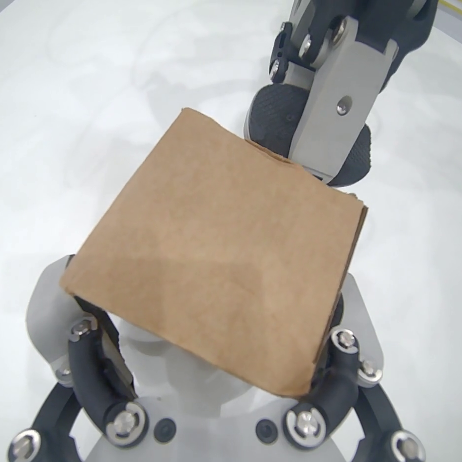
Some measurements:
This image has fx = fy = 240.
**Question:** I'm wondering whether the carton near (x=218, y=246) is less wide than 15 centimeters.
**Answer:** Yes.

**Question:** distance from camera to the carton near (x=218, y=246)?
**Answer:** 7.6 centimeters.

